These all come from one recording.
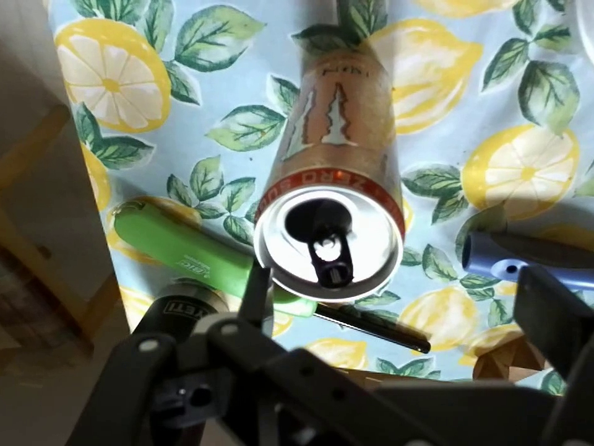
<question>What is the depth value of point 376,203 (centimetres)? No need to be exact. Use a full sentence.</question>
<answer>The distance from the camera to point 376,203 comes out to 15 centimetres.</answer>
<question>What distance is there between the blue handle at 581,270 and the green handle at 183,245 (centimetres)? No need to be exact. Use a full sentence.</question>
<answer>Measured in 3D, the distance from the blue handle at 581,270 to the green handle at 183,245 is 29 centimetres.</answer>
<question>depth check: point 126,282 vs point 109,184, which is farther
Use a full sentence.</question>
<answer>Ranking point 126,282 and point 109,184 by depth, the farther comes out as point 126,282.</answer>
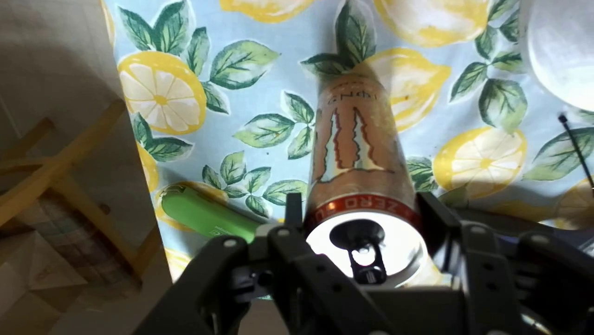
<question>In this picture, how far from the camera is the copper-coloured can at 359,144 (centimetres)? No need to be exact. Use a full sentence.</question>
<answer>The distance from the camera to the copper-coloured can at 359,144 comes out to 17 centimetres.</answer>
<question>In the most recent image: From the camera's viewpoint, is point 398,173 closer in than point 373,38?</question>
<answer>yes</answer>
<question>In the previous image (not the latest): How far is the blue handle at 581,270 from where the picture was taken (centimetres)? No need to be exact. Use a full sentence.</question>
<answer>The distance from the camera to the blue handle at 581,270 is 31 centimetres.</answer>
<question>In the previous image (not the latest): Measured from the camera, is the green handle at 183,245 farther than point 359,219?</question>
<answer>yes</answer>
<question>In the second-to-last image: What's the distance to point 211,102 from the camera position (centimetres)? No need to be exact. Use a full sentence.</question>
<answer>The distance between the lens and point 211,102 is 30 centimetres.</answer>
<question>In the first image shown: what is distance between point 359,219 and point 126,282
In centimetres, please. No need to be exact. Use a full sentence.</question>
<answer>Between point 359,219 and point 126,282, the distance is 32 centimetres.</answer>
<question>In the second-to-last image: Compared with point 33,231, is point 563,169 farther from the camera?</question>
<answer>no</answer>
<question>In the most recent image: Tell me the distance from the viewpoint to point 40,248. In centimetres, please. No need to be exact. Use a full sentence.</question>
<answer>The picture puts point 40,248 at a depth of 89 centimetres.</answer>
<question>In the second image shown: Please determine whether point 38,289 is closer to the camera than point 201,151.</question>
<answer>no</answer>
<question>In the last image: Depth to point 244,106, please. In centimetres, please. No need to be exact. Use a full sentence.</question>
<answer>The distance from the camera to point 244,106 is 29 centimetres.</answer>
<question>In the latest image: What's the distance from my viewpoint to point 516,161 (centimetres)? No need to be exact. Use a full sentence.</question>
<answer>Measured from the camera, point 516,161 is 29 centimetres away.</answer>
